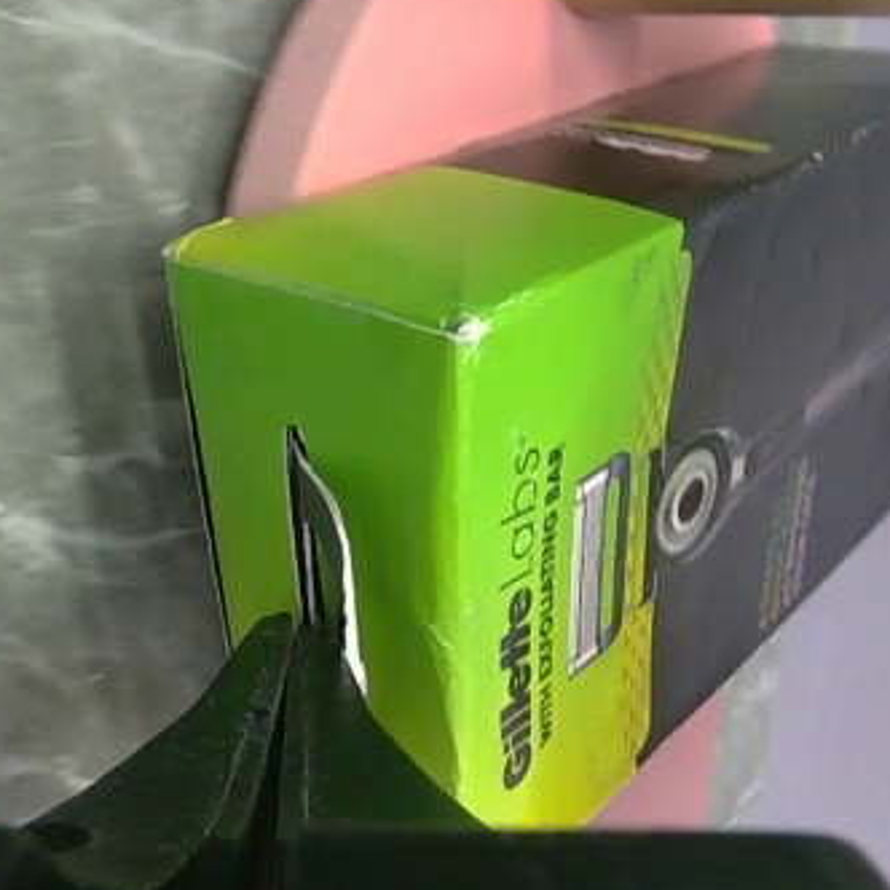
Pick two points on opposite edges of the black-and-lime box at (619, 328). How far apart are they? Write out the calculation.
Physical size ~ 11.0 cm
Opposite edges: (553, 122), (730, 673)
Size in pixels = sqrt((730 - 553)**2 + (673 - 122)**2) = 579 px
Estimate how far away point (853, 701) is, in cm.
49.8
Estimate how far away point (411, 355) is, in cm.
12.1
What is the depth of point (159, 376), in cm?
18.8
